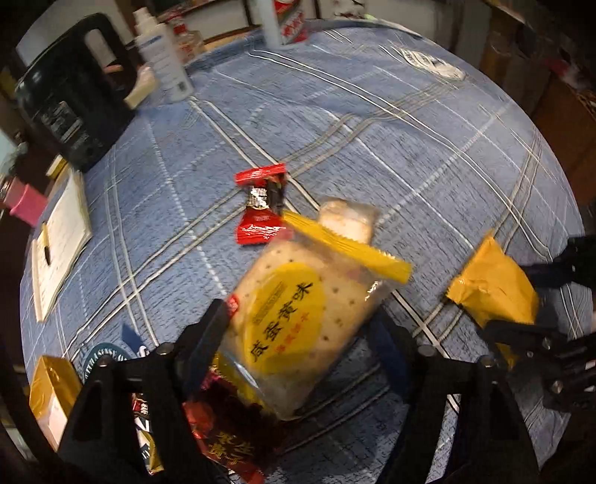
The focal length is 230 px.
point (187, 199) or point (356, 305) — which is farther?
point (187, 199)

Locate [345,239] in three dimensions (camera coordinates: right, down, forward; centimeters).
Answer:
(2.7, -0.3, 12.0)

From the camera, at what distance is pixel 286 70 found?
0.810 ft

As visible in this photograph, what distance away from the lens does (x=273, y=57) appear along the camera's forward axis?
271 mm

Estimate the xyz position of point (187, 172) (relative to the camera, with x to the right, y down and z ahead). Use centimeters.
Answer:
(-10.2, -6.8, 19.0)

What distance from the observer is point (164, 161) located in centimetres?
20.3

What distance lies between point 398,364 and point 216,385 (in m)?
0.093

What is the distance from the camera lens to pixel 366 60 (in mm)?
245

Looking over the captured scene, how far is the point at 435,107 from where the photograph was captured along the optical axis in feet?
0.631

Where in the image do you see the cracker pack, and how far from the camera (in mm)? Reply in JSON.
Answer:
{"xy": [298, 317], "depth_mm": 104}

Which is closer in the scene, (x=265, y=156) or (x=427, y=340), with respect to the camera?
(x=427, y=340)

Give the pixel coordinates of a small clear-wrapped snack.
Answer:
(348, 221)

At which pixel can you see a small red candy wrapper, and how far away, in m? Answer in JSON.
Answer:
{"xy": [260, 208], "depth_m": 0.150}

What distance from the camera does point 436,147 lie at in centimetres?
16.7

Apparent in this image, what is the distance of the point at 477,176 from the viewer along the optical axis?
0.500ft

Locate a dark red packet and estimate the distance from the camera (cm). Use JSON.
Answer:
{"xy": [231, 427], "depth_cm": 9.0}

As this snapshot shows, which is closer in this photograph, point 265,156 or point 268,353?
point 268,353

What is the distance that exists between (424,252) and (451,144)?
126 mm

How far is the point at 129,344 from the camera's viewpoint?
0.442 feet

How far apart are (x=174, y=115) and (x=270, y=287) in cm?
27.6

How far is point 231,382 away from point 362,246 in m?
0.101
